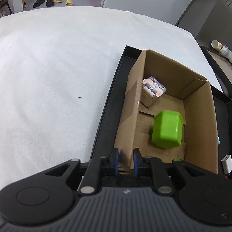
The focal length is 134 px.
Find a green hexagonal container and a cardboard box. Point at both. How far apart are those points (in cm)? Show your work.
Green hexagonal container: pixel (167, 131), depth ≈ 20.1 cm
Cardboard box: pixel (199, 128), depth ≈ 23.4 cm
Offset in the image plane ≈ 8.0 cm
Depth offset = 23.4 - 20.1 = 3.3 cm
Total distance = √(offset in the image plane² + depth offset²) = √(8.0² + 3.3²) = 8.7 cm
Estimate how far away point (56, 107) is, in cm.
22.1
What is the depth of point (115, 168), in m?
0.09
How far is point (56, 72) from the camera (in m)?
0.25
